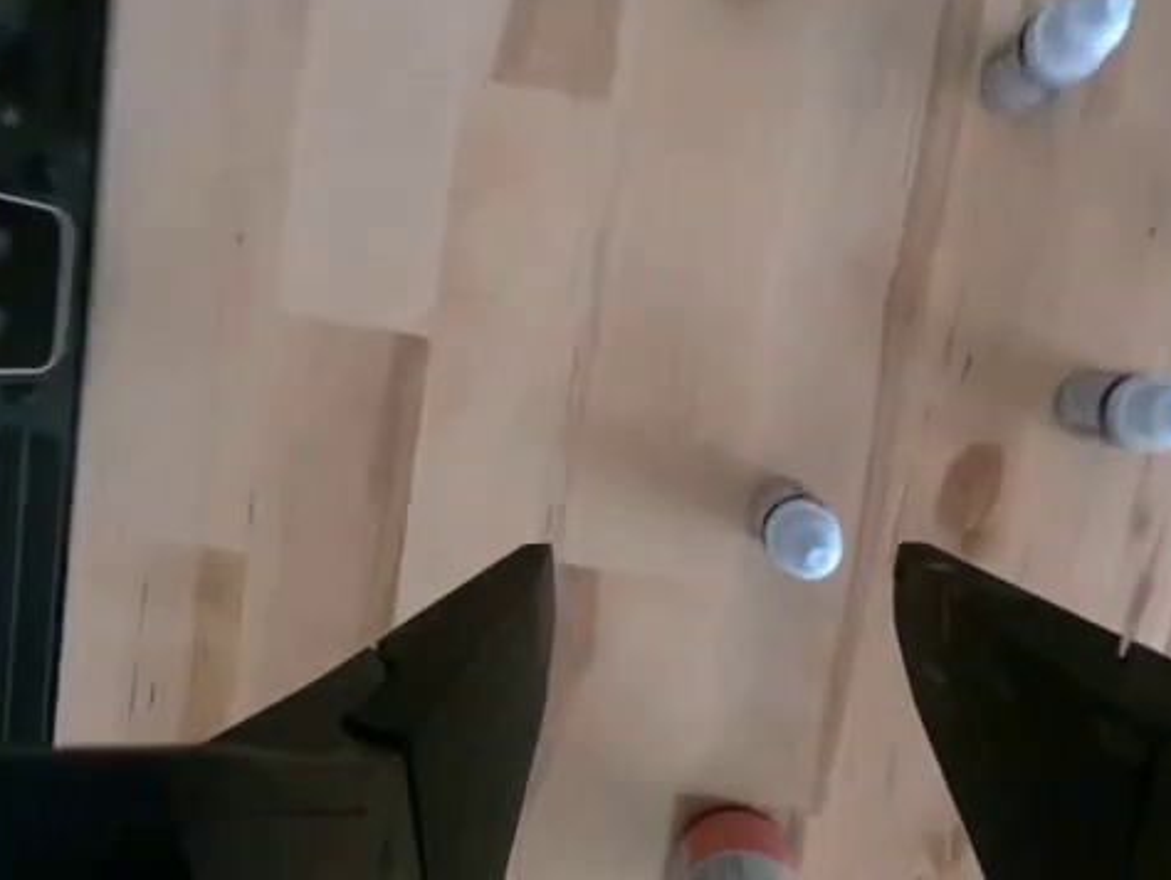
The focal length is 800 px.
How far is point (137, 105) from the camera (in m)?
0.213
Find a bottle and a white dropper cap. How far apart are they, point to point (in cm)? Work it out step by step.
Bottle: pixel (1147, 414), depth ≈ 18.6 cm
White dropper cap: pixel (801, 535), depth ≈ 18.7 cm
Difference in the image plane ≈ 8.6 cm
Depth difference = 18.7 - 18.6 = 0.1 cm
Straight-line distance = √(difference in the image plane² + depth difference²) = √(8.6² + 0.1²) = 8.6 cm
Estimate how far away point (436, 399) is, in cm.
22.2
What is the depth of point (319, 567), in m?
0.227
